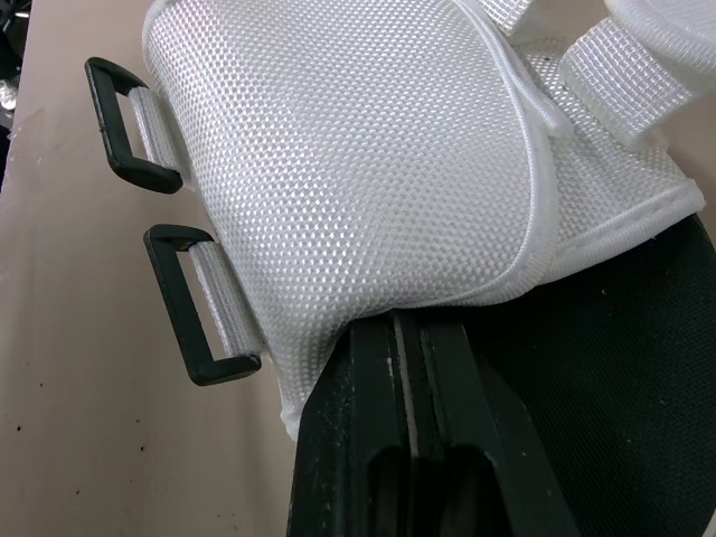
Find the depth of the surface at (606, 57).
4in
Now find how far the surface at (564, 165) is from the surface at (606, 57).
1in
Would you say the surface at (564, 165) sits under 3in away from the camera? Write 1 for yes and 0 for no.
0
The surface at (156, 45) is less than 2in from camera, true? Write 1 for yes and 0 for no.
0
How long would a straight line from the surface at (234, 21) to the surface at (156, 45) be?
1in
